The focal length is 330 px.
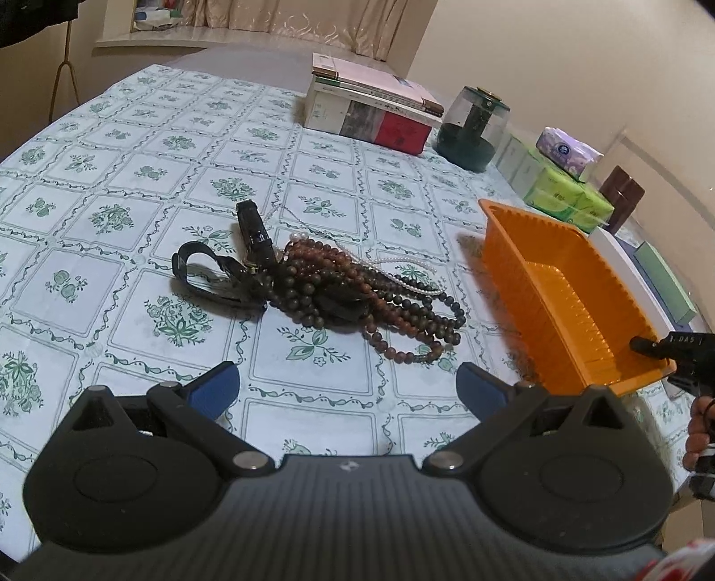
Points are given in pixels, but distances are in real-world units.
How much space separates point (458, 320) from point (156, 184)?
0.325 m

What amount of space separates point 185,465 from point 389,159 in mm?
510

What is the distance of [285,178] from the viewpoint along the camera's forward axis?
367mm

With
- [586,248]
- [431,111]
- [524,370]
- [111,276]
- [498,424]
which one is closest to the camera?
[498,424]

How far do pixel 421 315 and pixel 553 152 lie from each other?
60.1 centimetres

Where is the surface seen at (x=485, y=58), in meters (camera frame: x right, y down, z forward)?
(0.582, -0.965, 1.102)

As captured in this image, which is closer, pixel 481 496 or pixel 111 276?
pixel 481 496

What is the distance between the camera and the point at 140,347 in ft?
0.593

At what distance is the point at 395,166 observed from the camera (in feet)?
1.582

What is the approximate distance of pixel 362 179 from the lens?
1.389ft

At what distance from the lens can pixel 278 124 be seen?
48.3cm

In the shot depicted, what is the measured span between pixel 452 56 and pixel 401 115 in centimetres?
97.0

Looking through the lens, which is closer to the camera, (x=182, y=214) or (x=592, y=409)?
(x=592, y=409)

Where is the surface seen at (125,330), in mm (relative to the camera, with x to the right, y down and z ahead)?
(-148, 31, 183)

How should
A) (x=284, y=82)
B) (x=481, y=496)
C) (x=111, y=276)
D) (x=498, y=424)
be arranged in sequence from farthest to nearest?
1. (x=284, y=82)
2. (x=111, y=276)
3. (x=498, y=424)
4. (x=481, y=496)

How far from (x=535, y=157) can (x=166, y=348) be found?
2.246 ft

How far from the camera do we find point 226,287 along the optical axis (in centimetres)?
23.7

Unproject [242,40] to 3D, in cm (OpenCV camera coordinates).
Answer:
(-50.7, -115.0, 120.9)

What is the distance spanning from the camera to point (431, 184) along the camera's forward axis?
18.53 inches

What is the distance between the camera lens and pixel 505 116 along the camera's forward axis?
0.539 metres

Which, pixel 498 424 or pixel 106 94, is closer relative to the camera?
pixel 498 424

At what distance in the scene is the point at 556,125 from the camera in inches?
50.98

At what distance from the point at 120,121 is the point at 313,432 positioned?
1.579ft
